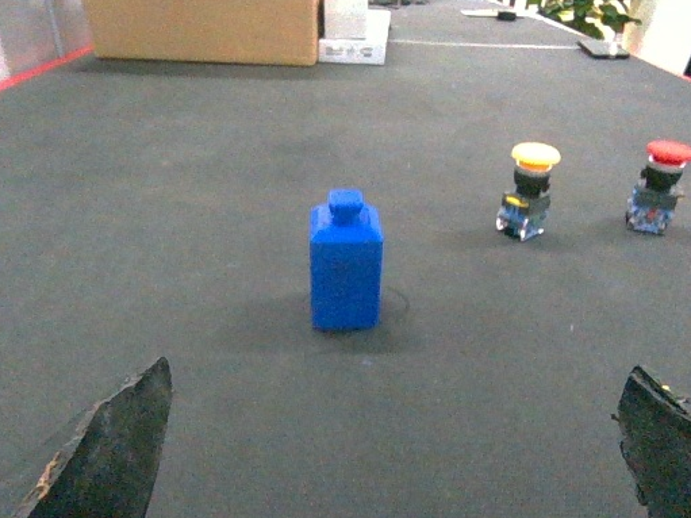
how far away is the spot at pixel (33, 265) from the camera in this shot
Depth: 450 millimetres.

Need the farther of the spot at pixel (150, 295) and the spot at pixel (221, 91) from the camera.
The spot at pixel (221, 91), it's more distant.

Does the spot at pixel (450, 483) fall at a range of less than 200 millimetres from the camera? (Y/N)
N

Say whether the spot at pixel (250, 384) is located less than 140 millimetres from the camera that shot this. (Y/N)
N

What's the z-distance of the spot at pixel (611, 263) from the camera?
About 467 millimetres.

How far from the camera would you say the spot at pixel (670, 392) is?
About 90 millimetres.

